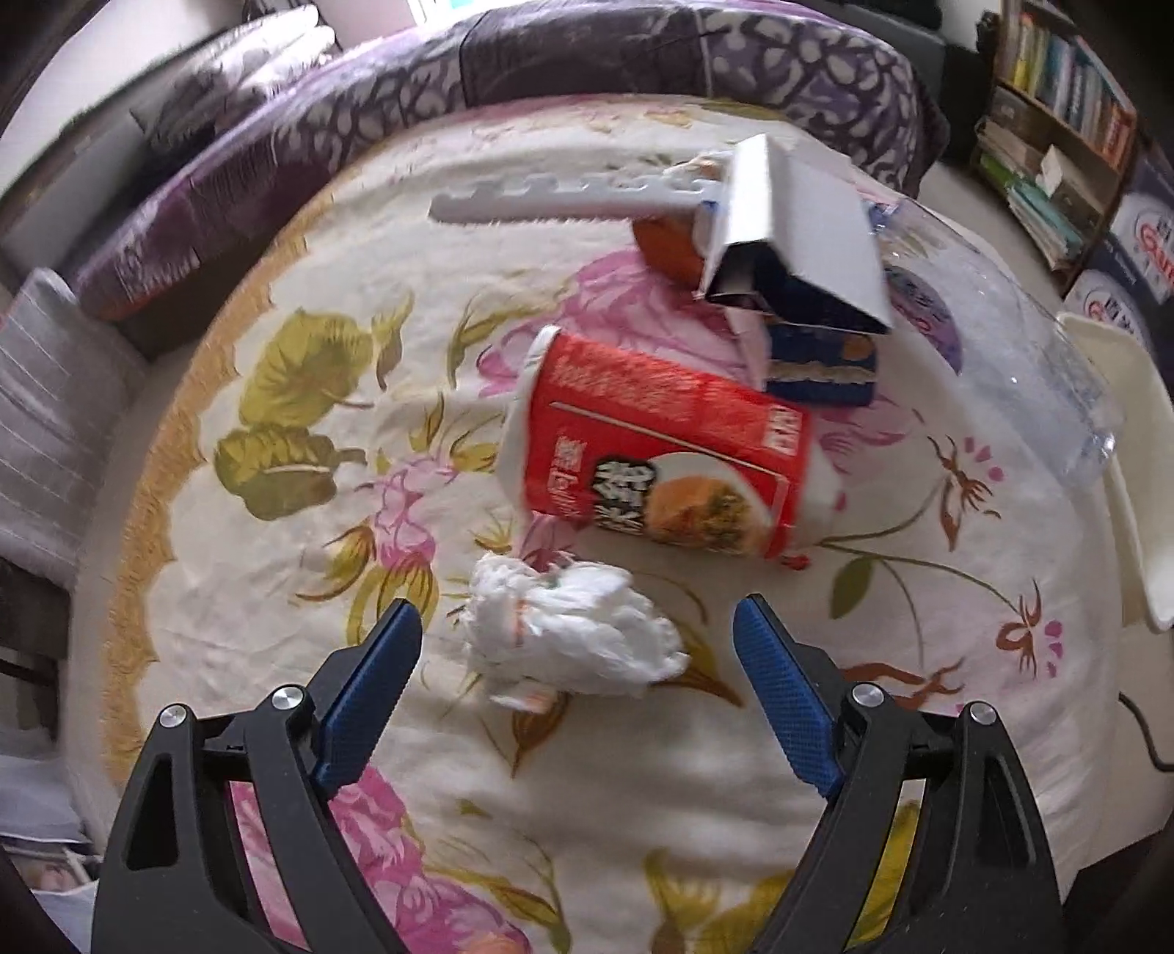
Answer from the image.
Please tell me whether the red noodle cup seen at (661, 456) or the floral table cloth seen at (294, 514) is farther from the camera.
The floral table cloth.
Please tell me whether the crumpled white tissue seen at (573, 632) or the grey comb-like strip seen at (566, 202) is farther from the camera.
The grey comb-like strip.
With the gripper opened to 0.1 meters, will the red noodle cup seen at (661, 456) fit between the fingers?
Yep.
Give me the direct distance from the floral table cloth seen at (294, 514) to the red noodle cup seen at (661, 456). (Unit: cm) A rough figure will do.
~16 centimeters.
